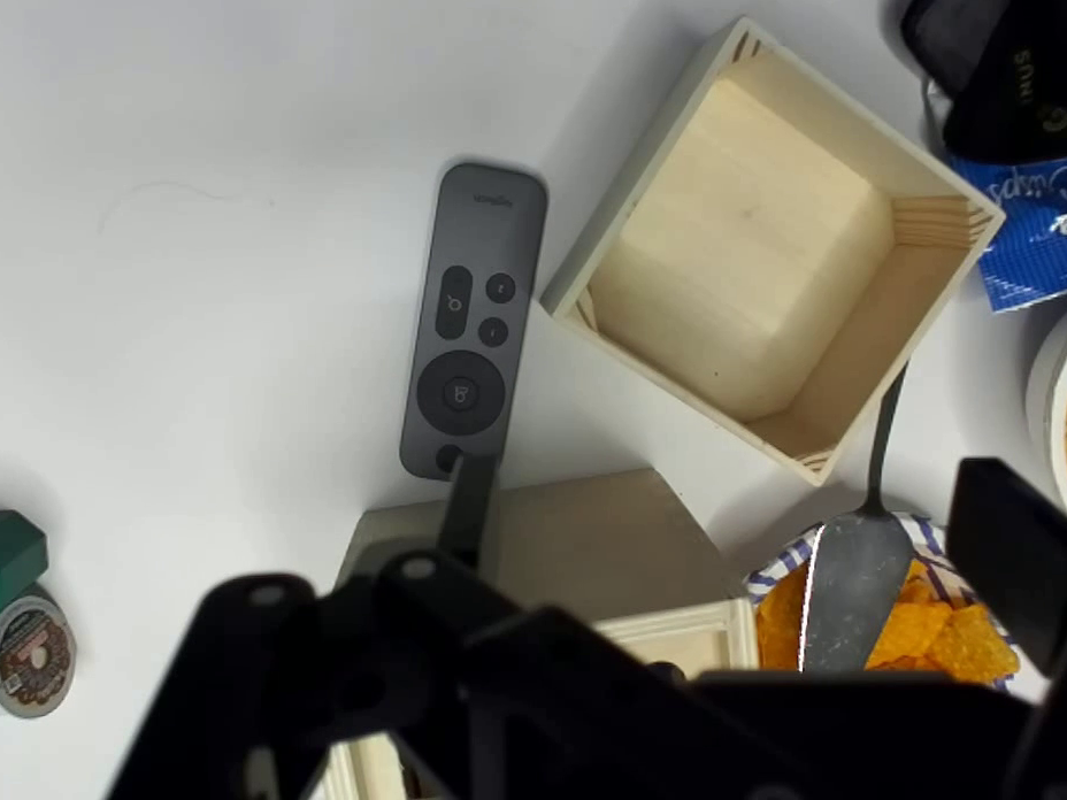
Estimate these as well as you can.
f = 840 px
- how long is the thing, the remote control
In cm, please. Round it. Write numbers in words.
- Fourteen centimetres.
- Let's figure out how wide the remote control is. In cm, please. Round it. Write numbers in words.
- Five centimetres.
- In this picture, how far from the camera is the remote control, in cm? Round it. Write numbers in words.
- Thirty-six centimetres.
